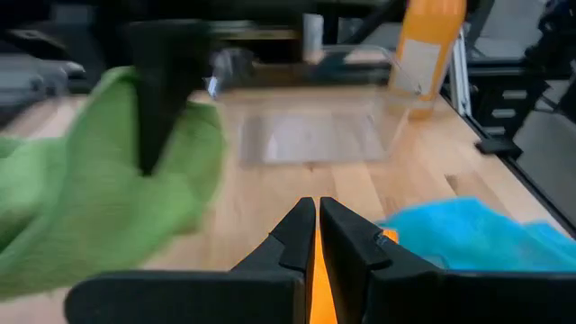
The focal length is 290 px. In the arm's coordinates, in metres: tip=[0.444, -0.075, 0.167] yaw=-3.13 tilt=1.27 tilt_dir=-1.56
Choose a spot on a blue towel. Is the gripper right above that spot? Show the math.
Blue towel: at (454, 232)
Going straight down, the gripper lands: below the picture
Gap right in the picture ~ 0.136 m
Gap up in the picture ~ 0.094 m
Picture right, in the arm's axes = (cos(yaw), sin(yaw)) = (cos(-3.13), sin(-3.13)) = (-1.000, -0.012)
Picture up, in the arm's axes = (-sin(yaw), cos(yaw)) = (0.012, -1.000)
Move = gap right * picture right + gap up * picture up = 0.136 * (-1.000, -0.012) + 0.094 * (0.012, -1.000) = (-0.135, -0.096) m
Target = tip + move = (0.444, -0.075) + (-0.135, -0.096) = (0.309, -0.171) m
Length of the move = sqrt((-0.135)**2 + (-0.096)**2) = 0.166 m
Lined up (within 0.02 m)? 0.166 >= 0.02, so no
